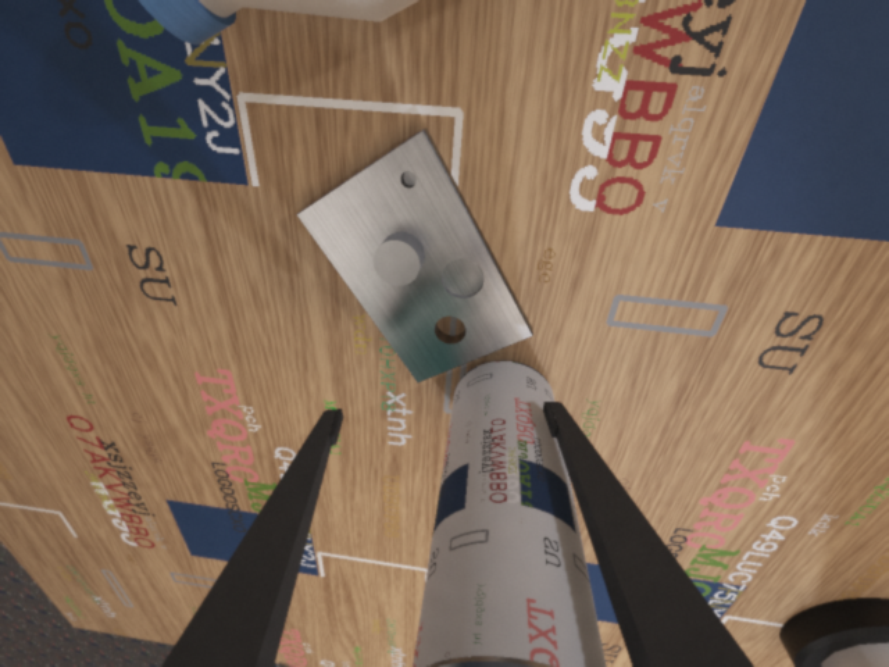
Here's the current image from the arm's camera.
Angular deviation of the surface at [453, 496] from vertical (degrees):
0°
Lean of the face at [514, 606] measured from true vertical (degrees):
0°
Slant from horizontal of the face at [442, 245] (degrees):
0°
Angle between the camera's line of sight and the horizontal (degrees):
60°
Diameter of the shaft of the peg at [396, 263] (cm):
2 cm
